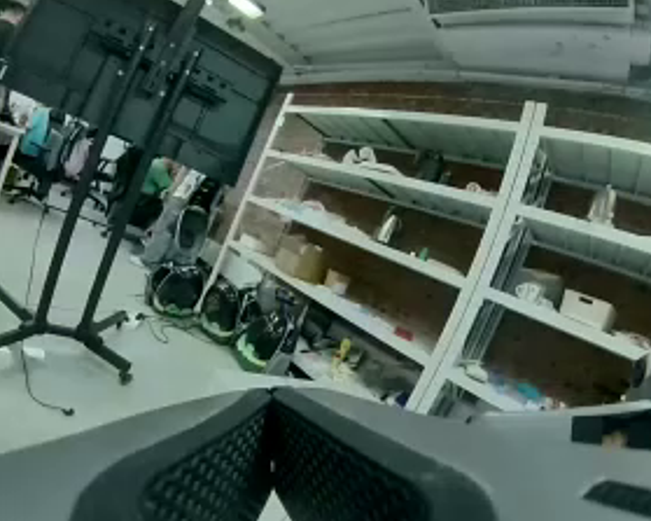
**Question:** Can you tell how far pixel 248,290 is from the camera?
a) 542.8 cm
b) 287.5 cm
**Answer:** b

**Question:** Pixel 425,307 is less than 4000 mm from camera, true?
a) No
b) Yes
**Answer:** b

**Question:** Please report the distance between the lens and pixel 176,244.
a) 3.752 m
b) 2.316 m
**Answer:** a

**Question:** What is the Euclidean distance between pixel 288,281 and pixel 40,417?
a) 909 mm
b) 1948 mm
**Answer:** b

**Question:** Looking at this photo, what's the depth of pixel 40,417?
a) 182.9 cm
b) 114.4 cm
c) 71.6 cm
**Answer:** b

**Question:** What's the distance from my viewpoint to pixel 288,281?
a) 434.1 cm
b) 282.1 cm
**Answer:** b

